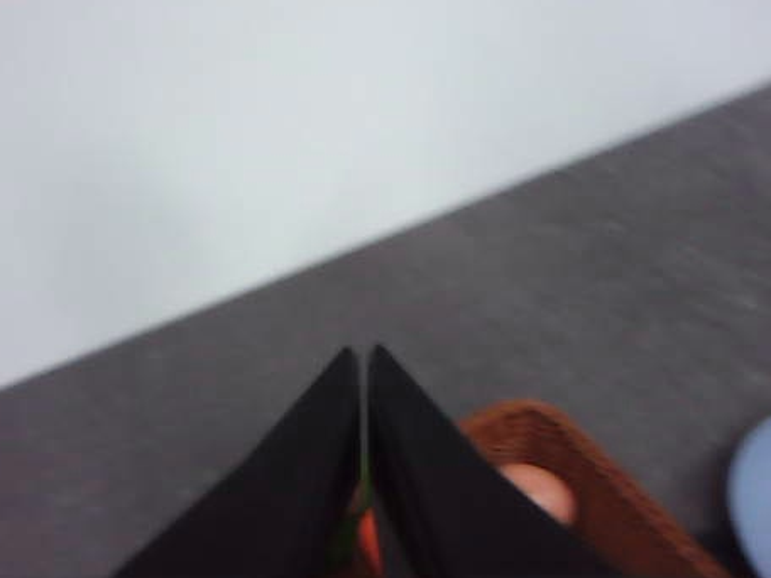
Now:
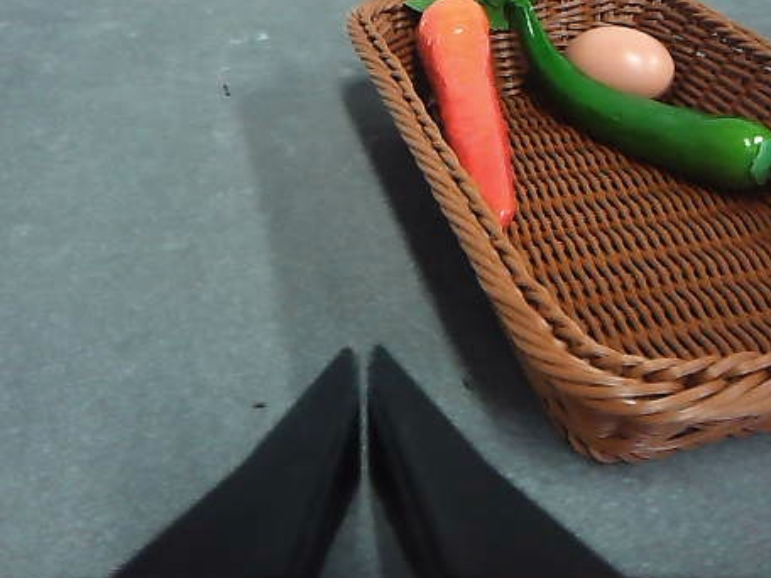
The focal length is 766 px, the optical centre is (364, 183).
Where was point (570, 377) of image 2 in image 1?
out of view
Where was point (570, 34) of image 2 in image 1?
hidden
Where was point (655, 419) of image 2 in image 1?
out of view
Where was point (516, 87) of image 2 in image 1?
hidden
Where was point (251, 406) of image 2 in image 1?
out of view
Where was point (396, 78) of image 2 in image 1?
out of view
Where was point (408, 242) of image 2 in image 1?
out of view
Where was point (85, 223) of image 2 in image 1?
out of view
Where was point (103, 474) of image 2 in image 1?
out of view
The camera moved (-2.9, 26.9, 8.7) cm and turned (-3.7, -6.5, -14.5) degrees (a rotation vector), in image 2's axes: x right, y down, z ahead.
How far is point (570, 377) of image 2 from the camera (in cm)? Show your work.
Same point in image 1: out of view, so can't triangulate
Estimated depth: about 20.0 cm
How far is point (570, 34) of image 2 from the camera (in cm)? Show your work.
Same point in image 1: hidden, so can't triangulate
Estimated depth: about 45.0 cm
